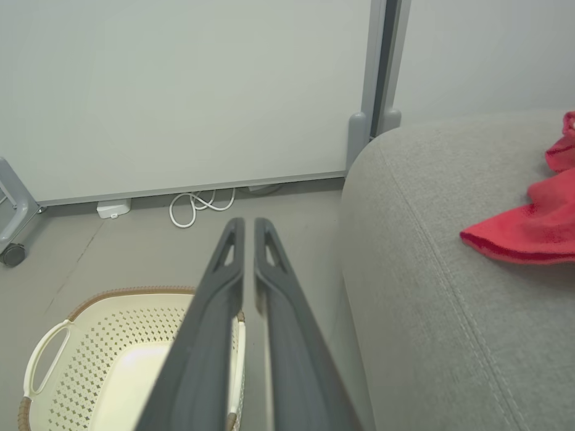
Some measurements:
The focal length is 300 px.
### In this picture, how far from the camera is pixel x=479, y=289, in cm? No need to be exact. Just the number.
24

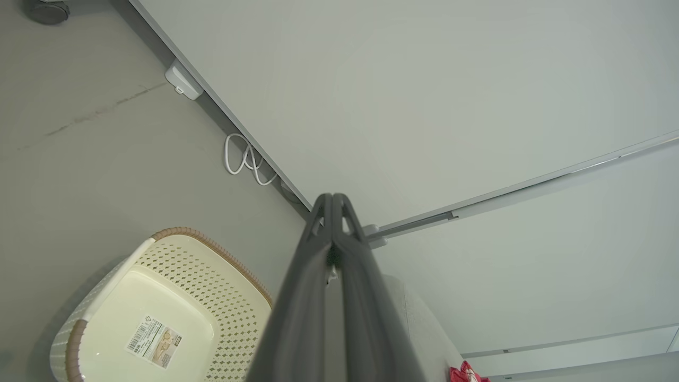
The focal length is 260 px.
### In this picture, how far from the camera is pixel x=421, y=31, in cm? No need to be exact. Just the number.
55

